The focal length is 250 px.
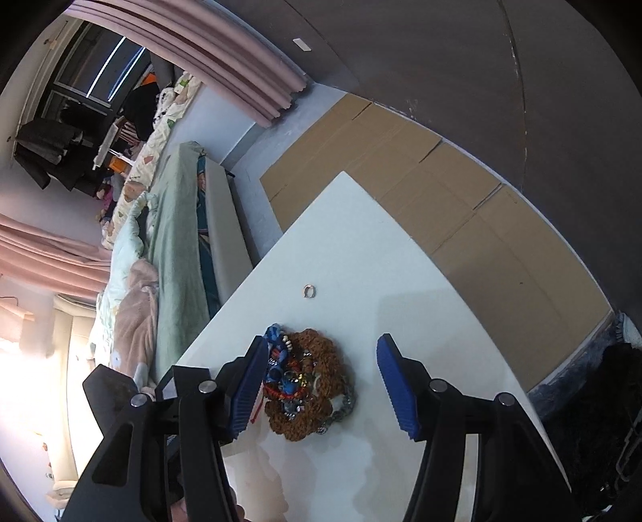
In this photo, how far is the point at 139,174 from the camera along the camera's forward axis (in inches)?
49.71

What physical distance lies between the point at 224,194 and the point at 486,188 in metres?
1.151

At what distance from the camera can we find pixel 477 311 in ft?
1.635

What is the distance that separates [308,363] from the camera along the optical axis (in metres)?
0.198

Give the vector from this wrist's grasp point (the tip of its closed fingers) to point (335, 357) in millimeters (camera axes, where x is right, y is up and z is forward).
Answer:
(10, -26, 51)

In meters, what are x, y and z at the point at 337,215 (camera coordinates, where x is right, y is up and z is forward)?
(0.017, 0.059, 0.238)

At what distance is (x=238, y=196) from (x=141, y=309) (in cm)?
100.2

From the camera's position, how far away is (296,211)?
100.0 centimetres

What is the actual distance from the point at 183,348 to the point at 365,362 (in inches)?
17.11

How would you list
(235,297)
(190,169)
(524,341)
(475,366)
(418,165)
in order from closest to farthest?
(475,366) < (235,297) < (524,341) < (418,165) < (190,169)

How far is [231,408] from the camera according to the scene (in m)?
0.071

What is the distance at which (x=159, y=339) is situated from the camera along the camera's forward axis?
50.0cm

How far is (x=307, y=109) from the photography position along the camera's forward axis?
1.229m

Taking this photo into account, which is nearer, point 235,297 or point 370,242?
point 370,242

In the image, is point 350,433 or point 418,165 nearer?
point 350,433

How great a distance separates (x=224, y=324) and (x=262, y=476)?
0.683 feet

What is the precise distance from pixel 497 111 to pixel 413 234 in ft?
1.364

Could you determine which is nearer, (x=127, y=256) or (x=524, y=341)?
(x=524, y=341)

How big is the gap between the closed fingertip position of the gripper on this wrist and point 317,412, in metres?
0.070

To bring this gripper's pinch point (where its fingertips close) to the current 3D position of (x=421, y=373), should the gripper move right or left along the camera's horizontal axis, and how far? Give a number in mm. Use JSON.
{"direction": "right", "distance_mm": 35}

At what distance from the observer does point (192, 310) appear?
1.784 feet

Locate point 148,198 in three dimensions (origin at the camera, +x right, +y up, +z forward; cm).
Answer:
(-83.4, 36.9, 93.9)

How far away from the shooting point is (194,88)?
1.033 meters

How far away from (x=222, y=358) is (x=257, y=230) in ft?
2.993

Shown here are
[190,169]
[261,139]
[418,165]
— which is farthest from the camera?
[261,139]

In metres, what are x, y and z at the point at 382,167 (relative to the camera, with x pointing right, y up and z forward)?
(0.217, 0.376, 0.786)

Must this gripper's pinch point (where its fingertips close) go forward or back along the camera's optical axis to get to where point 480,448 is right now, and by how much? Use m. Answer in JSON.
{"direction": "back", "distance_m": 0.081}
